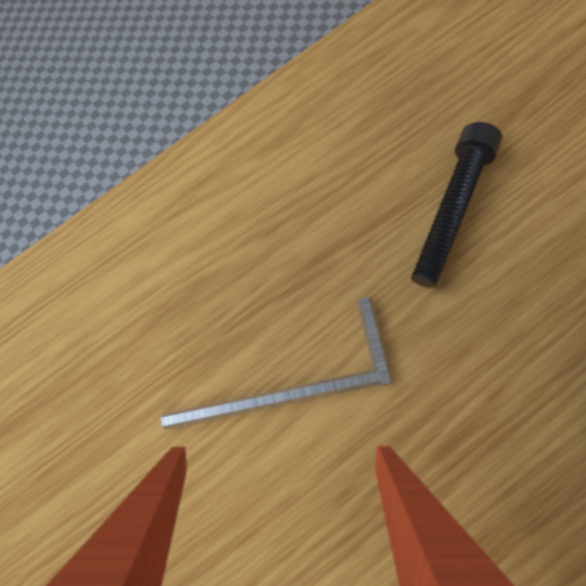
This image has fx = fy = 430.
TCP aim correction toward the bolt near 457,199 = 2.6 in right, then 1.9 in up
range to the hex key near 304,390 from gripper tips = 2.1 in
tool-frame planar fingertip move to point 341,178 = 1.0 in right, then 2.1 in up
